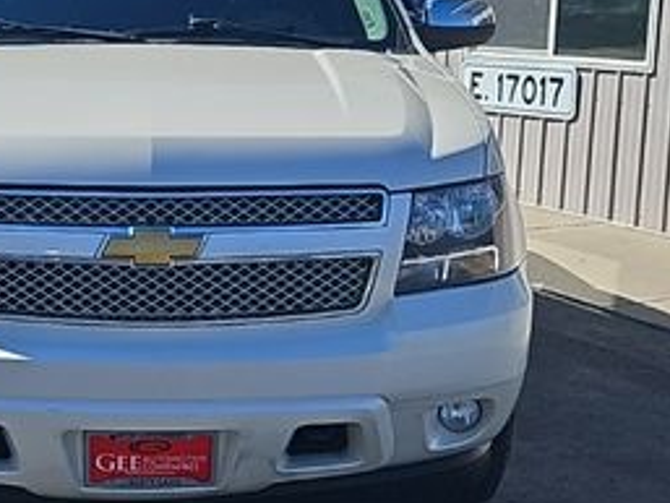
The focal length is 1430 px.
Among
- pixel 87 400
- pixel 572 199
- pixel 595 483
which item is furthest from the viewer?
pixel 572 199

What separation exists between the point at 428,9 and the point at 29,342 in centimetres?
271

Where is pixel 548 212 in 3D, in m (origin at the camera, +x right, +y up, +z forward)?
(1.49, 0.27, 10.32)

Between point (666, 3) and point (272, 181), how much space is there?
254 inches

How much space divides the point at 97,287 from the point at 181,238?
23 centimetres

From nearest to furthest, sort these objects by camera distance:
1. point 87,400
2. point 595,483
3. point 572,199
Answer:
point 87,400, point 595,483, point 572,199

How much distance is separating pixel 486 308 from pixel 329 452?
0.53 m

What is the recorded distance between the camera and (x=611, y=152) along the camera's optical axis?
9.82 meters

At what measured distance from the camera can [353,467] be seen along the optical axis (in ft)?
11.6

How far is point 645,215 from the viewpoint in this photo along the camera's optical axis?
9590 mm

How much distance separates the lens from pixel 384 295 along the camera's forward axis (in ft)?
11.5

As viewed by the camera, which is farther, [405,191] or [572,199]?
[572,199]

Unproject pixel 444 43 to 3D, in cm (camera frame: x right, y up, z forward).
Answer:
(41, 78, 547)

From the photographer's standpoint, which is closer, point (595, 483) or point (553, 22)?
point (595, 483)

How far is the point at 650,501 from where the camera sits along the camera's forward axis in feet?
15.6

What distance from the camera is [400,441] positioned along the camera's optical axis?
3541 millimetres

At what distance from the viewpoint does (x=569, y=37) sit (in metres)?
10.2

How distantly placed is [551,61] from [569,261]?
2190mm

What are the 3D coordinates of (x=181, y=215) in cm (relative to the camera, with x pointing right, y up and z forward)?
(-37, 9, 338)

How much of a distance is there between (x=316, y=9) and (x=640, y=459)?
194cm

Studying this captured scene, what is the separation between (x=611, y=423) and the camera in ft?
18.2

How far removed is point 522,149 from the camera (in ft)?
35.0
